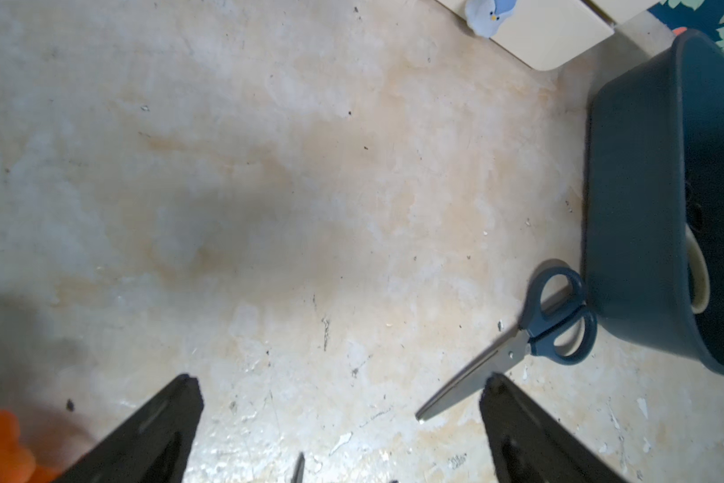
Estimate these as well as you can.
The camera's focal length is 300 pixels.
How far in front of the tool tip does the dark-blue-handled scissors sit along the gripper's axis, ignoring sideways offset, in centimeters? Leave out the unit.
9.4
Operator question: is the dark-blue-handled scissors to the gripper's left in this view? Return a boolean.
False
